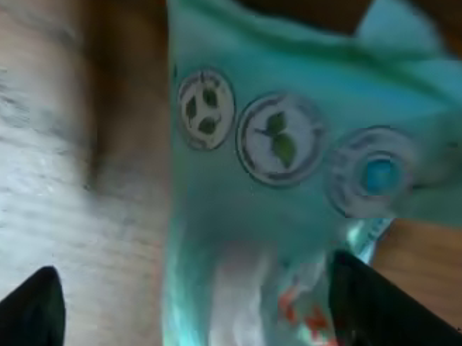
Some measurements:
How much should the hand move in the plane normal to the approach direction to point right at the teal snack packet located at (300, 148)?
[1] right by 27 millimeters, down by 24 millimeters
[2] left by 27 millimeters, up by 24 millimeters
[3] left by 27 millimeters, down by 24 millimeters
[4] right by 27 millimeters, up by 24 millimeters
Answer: 4
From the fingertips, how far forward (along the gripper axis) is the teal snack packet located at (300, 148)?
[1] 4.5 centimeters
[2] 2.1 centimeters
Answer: 2
